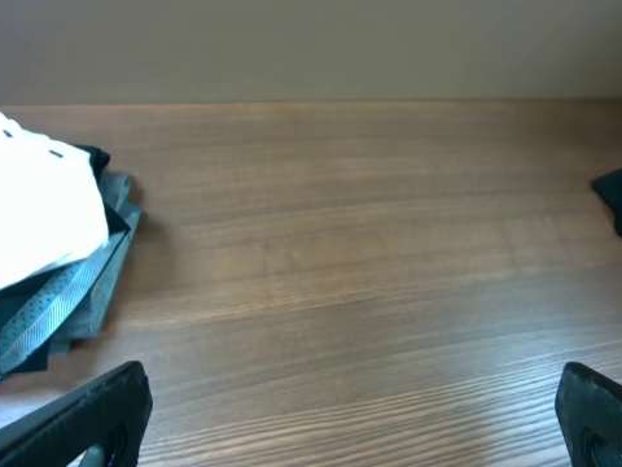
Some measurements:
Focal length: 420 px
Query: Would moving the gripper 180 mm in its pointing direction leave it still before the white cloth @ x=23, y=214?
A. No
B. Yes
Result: B
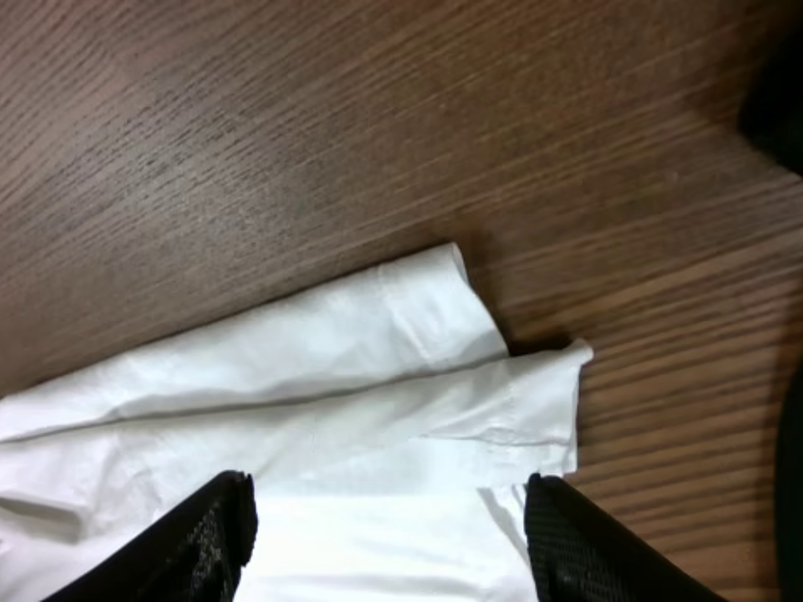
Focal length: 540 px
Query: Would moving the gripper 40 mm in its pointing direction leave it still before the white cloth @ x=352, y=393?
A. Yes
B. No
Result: A
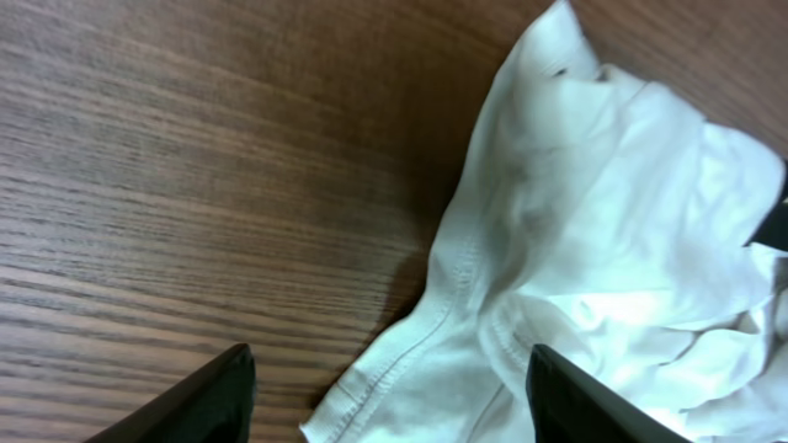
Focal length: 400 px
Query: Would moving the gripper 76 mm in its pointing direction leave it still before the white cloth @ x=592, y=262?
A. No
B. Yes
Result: A
